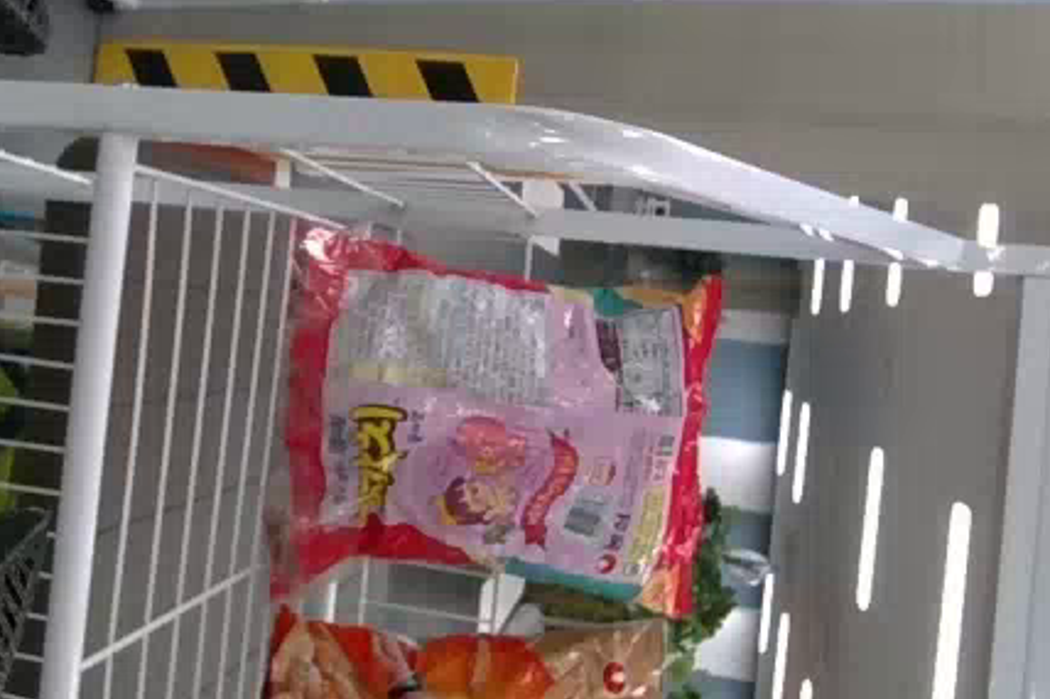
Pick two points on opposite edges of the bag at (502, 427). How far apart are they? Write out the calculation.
Actual size ≈ 20.0 cm
Endpoints: (291, 409), (694, 444)
Apparent size = √((694 - 291)² + (444 - 409)²) = 405 px
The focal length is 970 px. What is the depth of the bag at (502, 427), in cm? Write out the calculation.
Depth = focal length × actual size / apparent size = 970 × 20.0 / 405 = 47.9 cm
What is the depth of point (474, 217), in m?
0.535
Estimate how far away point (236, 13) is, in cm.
171.5
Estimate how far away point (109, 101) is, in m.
0.297
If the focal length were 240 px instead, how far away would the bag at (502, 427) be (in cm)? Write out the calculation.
Depth = focal length × actual size / apparent size = 240 × 20.0 / 405 = 11.9 cm
